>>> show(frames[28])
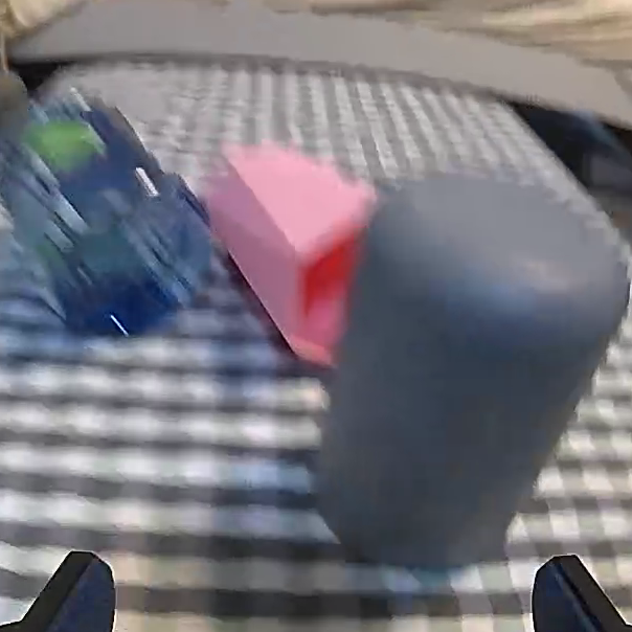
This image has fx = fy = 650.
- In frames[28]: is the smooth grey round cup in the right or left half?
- right
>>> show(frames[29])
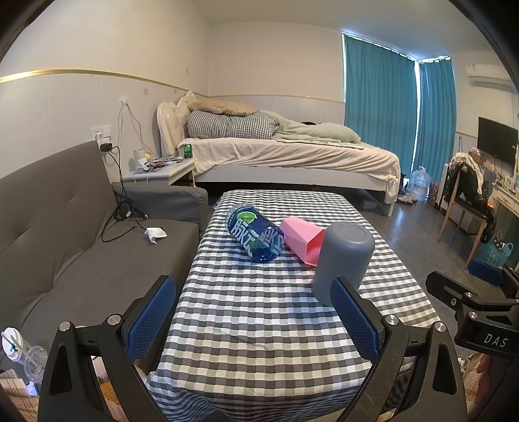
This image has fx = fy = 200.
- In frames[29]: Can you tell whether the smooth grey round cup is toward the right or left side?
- right
